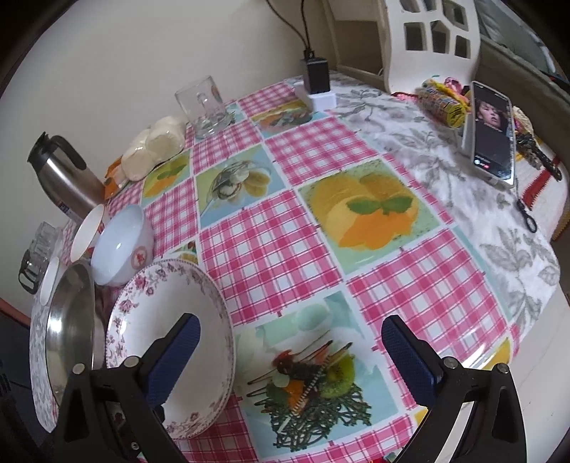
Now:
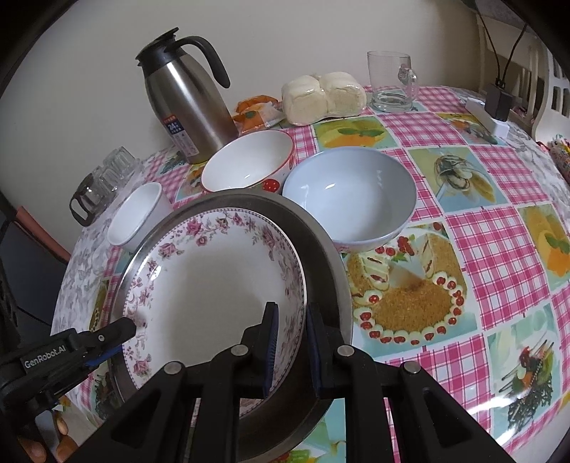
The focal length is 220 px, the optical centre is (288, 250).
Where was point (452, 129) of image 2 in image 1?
[254, 130]
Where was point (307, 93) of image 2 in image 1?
[133, 153]
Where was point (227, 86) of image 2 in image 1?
[84, 168]
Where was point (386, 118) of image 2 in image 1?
[198, 146]
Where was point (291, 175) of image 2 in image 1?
[97, 241]
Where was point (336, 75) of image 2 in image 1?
[158, 123]
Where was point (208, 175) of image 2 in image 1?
[74, 248]
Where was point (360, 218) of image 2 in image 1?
hidden
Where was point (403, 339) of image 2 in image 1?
hidden
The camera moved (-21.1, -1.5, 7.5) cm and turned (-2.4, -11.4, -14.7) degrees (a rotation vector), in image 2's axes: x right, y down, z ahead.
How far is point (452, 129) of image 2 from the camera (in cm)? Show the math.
In image 1: (254, 130)
Lens distortion: too large to triangulate
Estimated depth ≈ 24.8 cm
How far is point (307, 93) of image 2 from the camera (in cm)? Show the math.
In image 1: (133, 153)
Lens distortion: too large to triangulate
Estimated depth ≈ 28.6 cm
